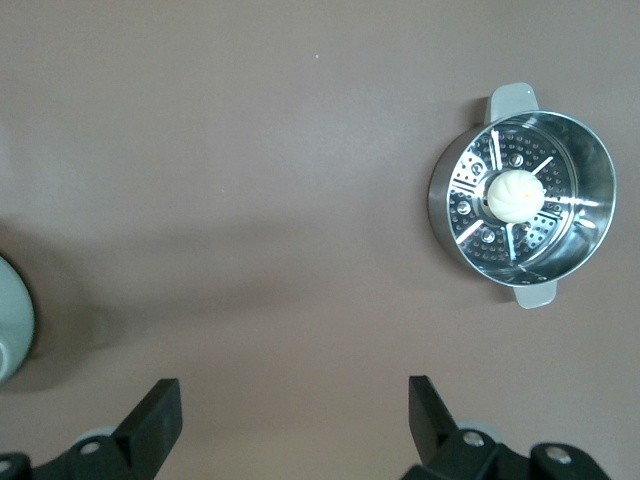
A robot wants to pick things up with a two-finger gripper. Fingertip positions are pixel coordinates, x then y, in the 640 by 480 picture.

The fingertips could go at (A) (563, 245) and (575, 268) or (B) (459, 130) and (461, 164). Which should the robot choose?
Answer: A

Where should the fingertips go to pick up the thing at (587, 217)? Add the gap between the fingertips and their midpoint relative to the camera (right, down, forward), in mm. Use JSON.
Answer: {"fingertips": [[473, 118], [487, 139]], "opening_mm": 36, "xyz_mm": [217, -155, 530]}

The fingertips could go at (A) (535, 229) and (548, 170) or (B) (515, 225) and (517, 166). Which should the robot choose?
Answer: B

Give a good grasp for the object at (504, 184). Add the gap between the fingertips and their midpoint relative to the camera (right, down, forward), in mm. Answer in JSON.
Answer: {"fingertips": [[506, 225], [517, 166]], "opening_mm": 90, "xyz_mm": [287, -68, 583]}

